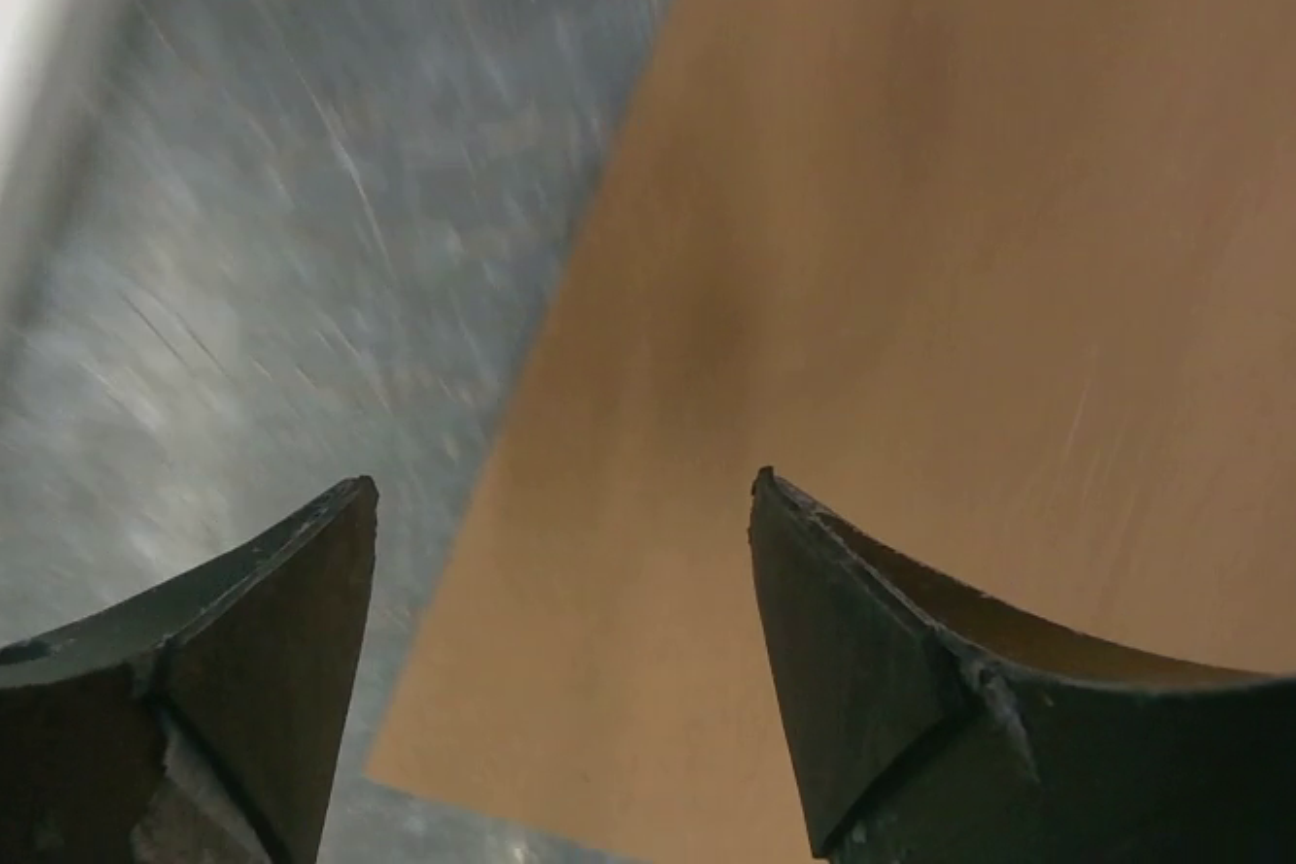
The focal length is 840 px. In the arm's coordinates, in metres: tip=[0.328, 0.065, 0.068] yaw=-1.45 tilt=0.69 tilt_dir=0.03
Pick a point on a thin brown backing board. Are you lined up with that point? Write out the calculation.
Thin brown backing board: at (984, 280)
Where the gripper would land if lowered vertically: (546, 418)
Offset right in the image ≈ 0.110 m
Offset up in the image ≈ 0.034 m
Image right, in the arm's axes = (cos(yaw), sin(yaw)) = (cos(-1.45), sin(-1.45)) = (0.121, -0.993)
Image up, in the arm's axes = (-sin(yaw), cos(yaw)) = (0.993, 0.121)
Move = offset right × image right + offset up × image up = 0.110 × (0.121, -0.993) + 0.034 × (0.993, 0.121) = (0.047, -0.105) m
New position = tip + move = (0.328, 0.065) + (0.047, -0.105) = (0.375, -0.040) m
Distance to move = √(0.047² + (-0.105)²) = 0.115 m
Lined up (within 0.02 m)? 0.115 ≥ 0.02, so no
